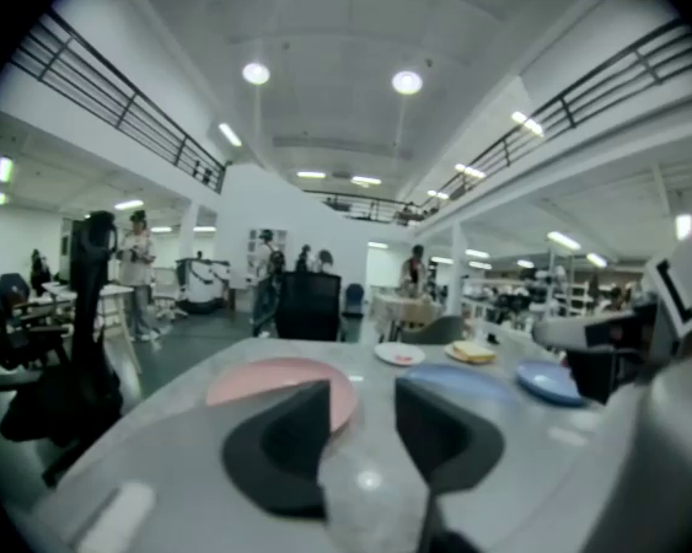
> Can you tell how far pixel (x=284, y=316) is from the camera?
I'd say 130.0 centimetres.
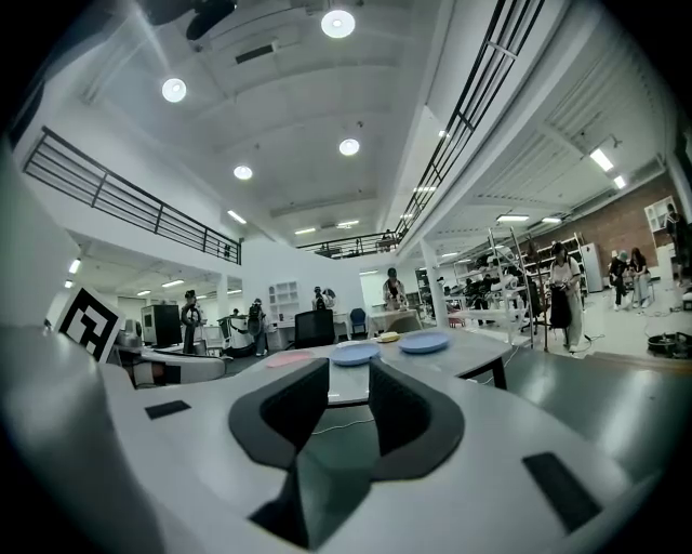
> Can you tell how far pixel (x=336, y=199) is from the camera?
I'd say 700.4 centimetres.
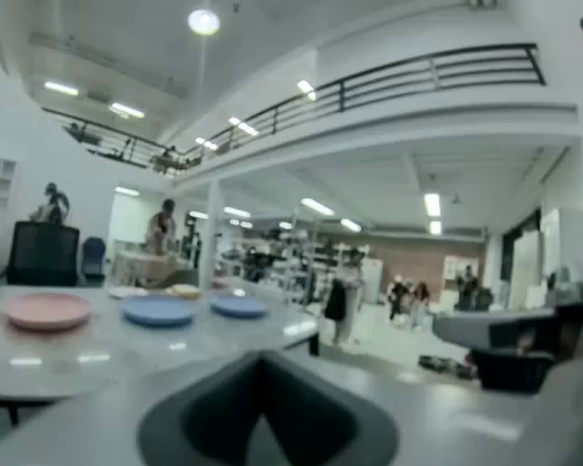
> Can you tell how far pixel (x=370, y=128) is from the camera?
I'd say 236.8 centimetres.
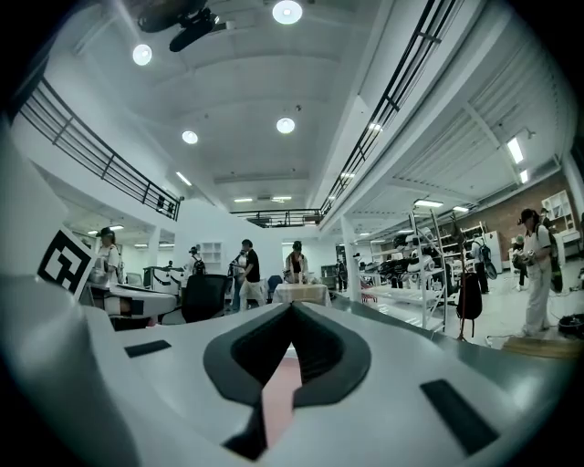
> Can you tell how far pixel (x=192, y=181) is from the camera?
I'd say 537.3 centimetres.
